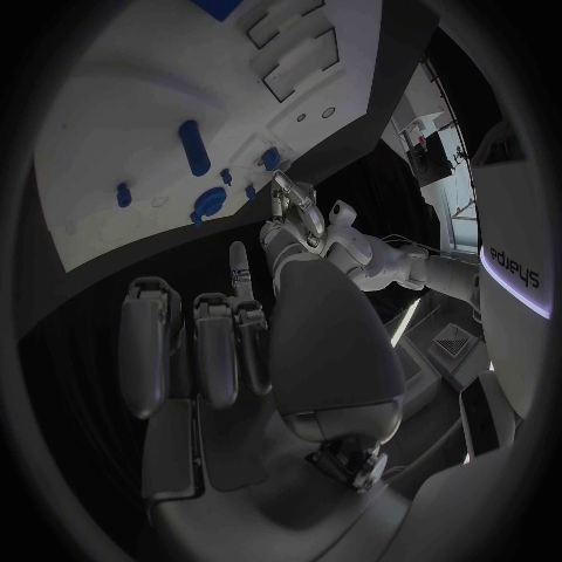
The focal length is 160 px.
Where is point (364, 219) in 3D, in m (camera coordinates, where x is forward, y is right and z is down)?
(1.014, 0.632, -0.353)

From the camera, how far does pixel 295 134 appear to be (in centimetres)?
20.8

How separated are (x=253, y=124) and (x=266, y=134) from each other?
0.032 meters

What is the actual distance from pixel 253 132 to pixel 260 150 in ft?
0.112

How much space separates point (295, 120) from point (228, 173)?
11.8cm

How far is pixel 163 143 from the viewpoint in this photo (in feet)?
0.298

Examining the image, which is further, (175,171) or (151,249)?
(151,249)

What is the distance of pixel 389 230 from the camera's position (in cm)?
105.3

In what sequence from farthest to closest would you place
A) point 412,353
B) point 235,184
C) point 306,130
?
point 412,353
point 235,184
point 306,130

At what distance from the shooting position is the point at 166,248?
323mm

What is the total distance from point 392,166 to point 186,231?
61.04 inches

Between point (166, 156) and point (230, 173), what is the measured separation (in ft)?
0.456

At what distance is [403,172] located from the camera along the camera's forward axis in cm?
103.0

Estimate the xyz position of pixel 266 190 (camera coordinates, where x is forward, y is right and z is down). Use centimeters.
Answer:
(42.4, -3.4, -20.7)

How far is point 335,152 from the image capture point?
39.1 centimetres

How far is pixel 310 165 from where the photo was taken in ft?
1.333

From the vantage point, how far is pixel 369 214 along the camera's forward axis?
1.017 m

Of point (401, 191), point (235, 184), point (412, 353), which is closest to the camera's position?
point (235, 184)

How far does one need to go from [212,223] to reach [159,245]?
15.3 cm

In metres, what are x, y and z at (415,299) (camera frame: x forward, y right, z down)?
(1.218, 1.372, 0.154)

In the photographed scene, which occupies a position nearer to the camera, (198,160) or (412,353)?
(198,160)

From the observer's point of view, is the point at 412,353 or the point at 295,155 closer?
the point at 295,155

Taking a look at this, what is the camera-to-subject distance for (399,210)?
1049mm
